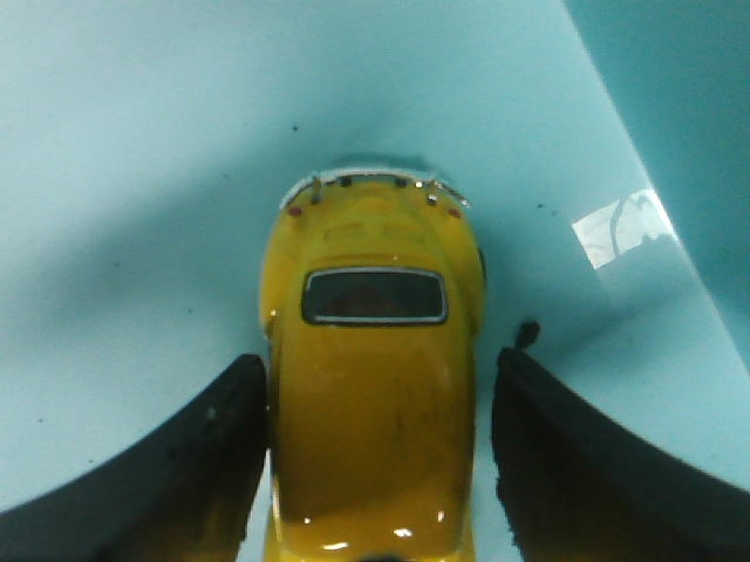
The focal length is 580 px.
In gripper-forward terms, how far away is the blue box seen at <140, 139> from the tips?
3.2 cm

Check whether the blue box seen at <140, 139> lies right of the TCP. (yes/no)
no

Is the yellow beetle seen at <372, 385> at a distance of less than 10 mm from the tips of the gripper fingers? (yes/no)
no

